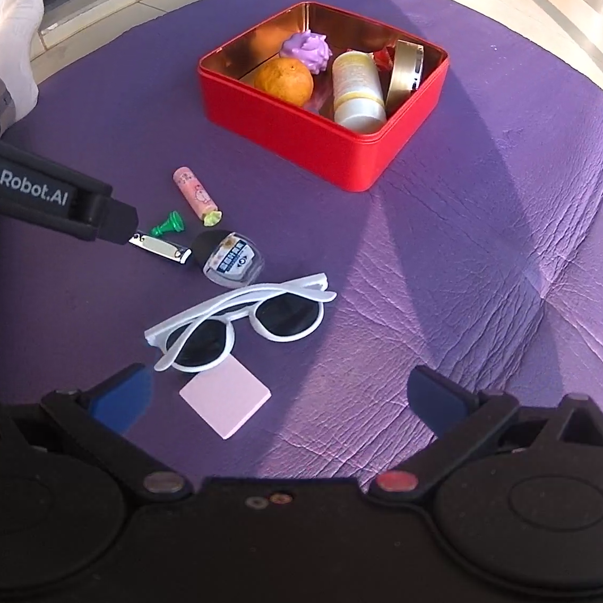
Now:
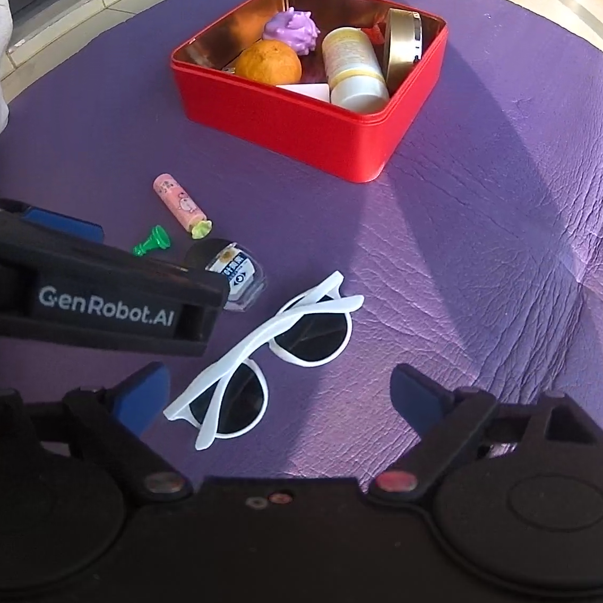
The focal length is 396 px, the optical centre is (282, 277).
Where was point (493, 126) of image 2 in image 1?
[481, 152]
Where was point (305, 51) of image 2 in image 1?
[316, 71]
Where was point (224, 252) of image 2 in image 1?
[227, 240]
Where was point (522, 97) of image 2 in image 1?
[513, 127]
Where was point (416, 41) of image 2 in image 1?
[415, 73]
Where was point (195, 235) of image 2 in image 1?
[206, 223]
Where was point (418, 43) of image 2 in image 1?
[417, 75]
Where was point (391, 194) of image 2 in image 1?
[379, 204]
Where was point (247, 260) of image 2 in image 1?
[246, 246]
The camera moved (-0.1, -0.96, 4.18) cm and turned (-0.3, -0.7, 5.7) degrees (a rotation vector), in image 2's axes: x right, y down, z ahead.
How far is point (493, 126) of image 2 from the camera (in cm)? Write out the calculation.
Same point in image 1: (481, 152)
Lens distortion: too large to triangulate
Estimated depth: about 30.0 cm
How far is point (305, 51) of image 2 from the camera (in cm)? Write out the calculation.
Same point in image 1: (316, 71)
Lens distortion: too large to triangulate
Estimated depth: about 32.0 cm
